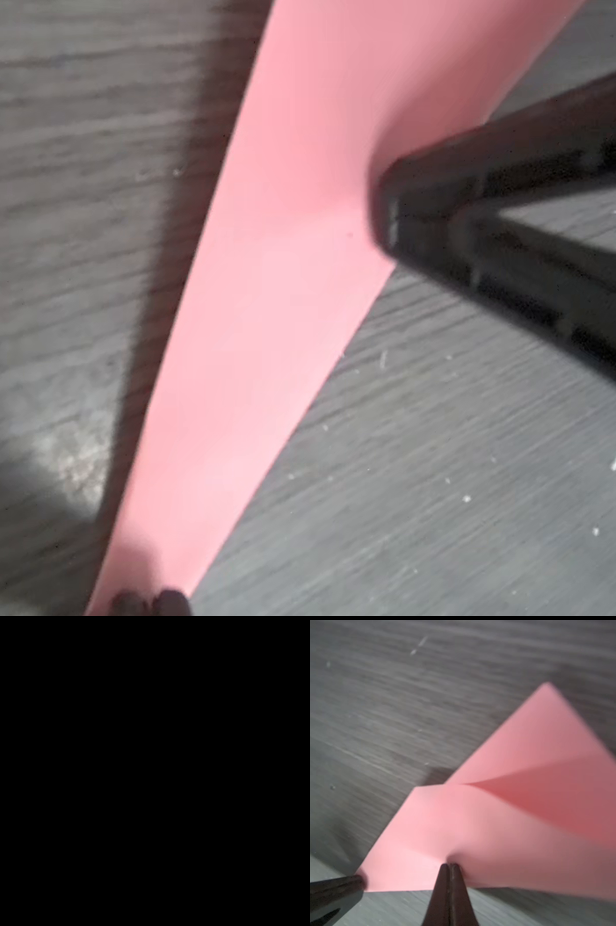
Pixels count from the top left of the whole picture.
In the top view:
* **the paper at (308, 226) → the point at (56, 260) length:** 4.3 centimetres.
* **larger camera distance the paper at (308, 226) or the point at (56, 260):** The paper at (308, 226).
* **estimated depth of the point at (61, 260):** 7.5 centimetres.
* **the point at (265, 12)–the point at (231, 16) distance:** 0.6 centimetres.
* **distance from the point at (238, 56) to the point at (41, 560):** 7.6 centimetres.
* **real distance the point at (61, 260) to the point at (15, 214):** 0.9 centimetres.
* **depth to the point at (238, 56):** 8.7 centimetres.
